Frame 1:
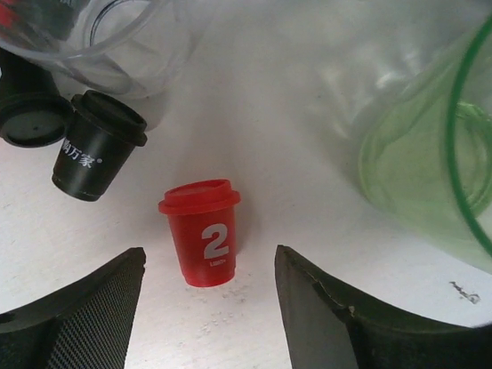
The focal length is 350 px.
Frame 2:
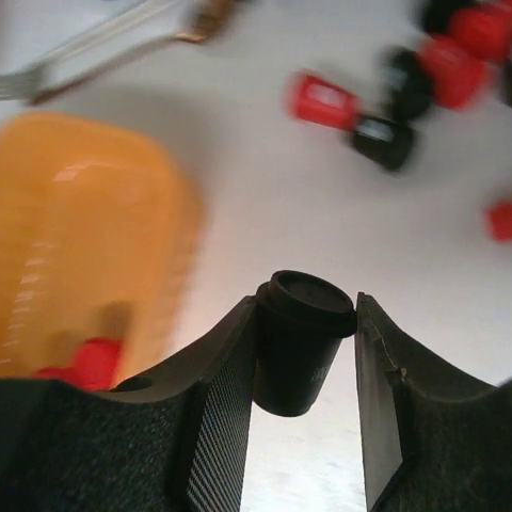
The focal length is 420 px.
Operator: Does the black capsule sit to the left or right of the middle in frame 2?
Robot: right
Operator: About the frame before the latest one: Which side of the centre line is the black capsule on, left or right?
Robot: left
